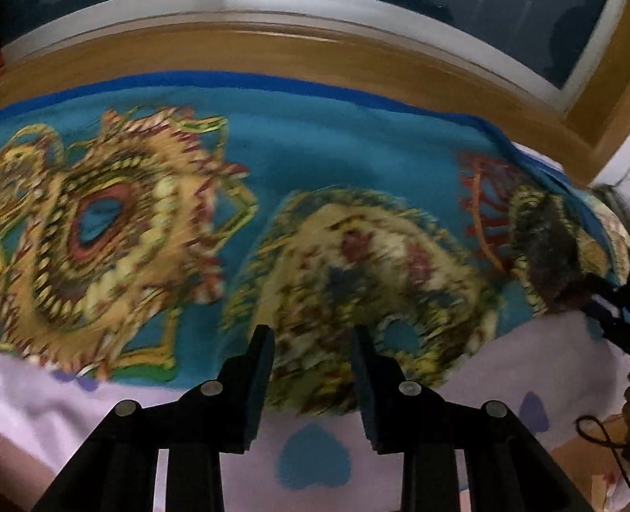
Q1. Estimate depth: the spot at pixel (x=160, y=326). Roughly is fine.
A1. 15 cm

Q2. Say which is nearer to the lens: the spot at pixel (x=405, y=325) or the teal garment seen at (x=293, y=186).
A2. the spot at pixel (x=405, y=325)

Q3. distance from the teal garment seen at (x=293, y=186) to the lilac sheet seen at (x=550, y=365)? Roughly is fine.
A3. 27 cm

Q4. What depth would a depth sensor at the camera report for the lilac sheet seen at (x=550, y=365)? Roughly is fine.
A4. 18 cm

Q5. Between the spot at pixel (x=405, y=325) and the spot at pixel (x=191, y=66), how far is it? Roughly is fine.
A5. 39 cm

